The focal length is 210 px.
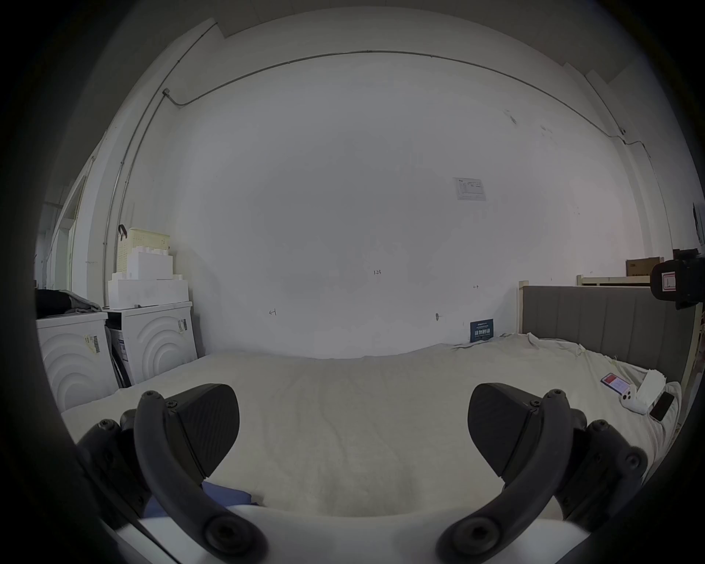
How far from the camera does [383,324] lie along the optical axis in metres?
1.155

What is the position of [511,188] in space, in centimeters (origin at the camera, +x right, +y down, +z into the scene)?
(113.2, -67.3, 110.9)

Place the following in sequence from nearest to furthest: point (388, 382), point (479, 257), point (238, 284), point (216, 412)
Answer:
point (216, 412), point (388, 382), point (479, 257), point (238, 284)

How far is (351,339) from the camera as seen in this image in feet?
3.818

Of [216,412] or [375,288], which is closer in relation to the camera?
[216,412]

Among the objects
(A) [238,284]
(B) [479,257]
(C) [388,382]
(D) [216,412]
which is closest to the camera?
(D) [216,412]

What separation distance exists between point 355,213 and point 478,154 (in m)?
1.017

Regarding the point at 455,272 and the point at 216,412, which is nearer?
the point at 216,412

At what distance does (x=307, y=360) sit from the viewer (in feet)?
3.501

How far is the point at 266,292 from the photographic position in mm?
1200

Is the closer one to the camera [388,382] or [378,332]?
[388,382]

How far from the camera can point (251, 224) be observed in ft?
3.972

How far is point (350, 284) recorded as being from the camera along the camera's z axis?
1.169 meters

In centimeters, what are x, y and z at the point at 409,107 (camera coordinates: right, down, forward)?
(41.7, -129.7, 114.5)

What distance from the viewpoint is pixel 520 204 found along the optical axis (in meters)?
1.105

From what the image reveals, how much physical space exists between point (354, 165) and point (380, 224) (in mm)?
425

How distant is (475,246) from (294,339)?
4.078 feet

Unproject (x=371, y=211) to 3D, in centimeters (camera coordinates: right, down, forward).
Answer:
(10.4, -41.6, 116.7)

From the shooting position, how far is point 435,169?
3.750ft

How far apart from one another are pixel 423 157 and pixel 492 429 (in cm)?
145.1

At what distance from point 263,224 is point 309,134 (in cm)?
70.9

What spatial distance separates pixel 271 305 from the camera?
3.927 ft

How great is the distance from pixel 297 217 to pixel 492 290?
128.9 centimetres
